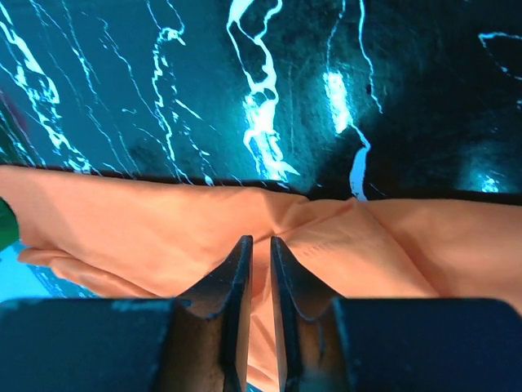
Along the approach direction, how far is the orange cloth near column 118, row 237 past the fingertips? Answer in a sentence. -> The approach-axis offset between the TCP and the orange cloth near column 118, row 237 is 8.9 cm.
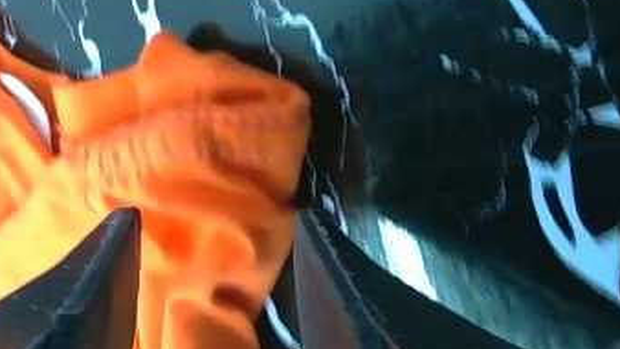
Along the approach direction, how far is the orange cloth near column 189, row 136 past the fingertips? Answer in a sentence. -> The approach-axis offset between the TCP and the orange cloth near column 189, row 136 is 2.0 cm.
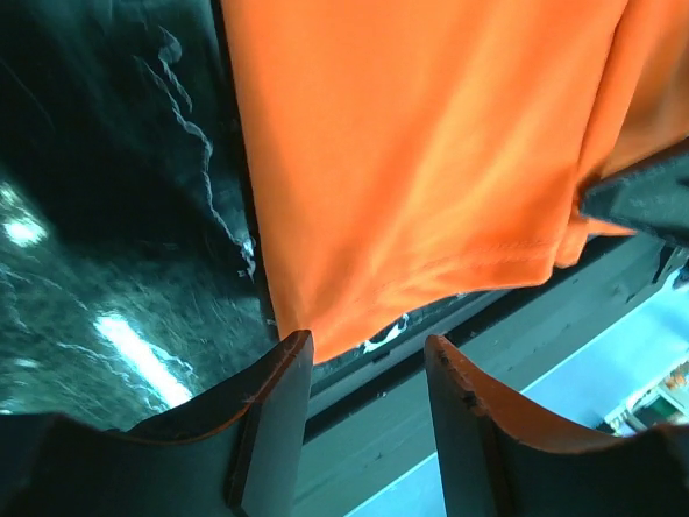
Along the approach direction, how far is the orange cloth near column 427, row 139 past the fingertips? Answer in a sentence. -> The approach-axis offset between the TCP and the orange cloth near column 427, row 139 is 4.1 cm.
